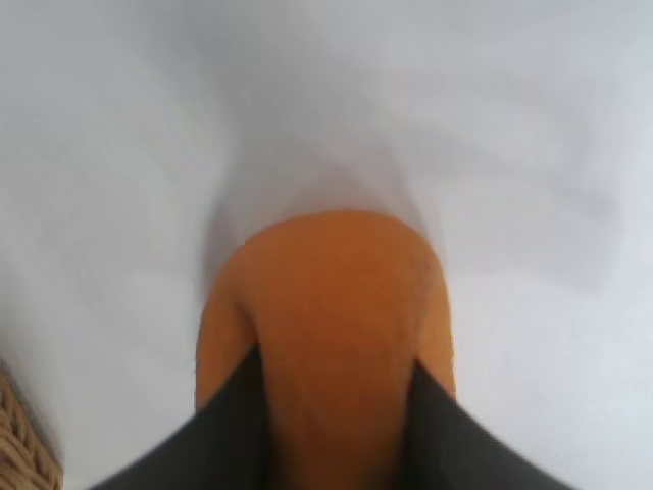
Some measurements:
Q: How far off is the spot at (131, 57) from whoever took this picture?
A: 13.5cm
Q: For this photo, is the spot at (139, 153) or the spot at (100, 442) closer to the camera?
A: the spot at (139, 153)
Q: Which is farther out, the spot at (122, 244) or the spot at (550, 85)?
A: the spot at (122, 244)
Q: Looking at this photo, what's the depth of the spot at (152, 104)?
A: 13.9cm
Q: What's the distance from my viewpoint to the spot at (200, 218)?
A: 15.0cm
